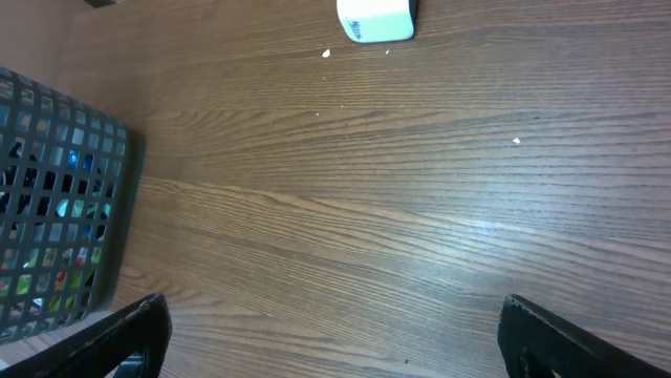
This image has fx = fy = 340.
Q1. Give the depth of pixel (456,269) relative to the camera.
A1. About 36.2 cm.

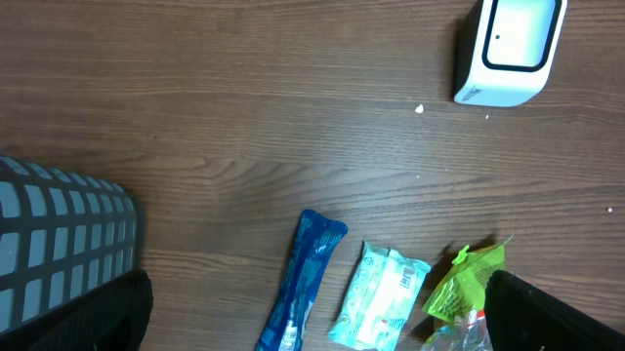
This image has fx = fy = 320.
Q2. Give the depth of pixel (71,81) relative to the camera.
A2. About 42.9 cm.

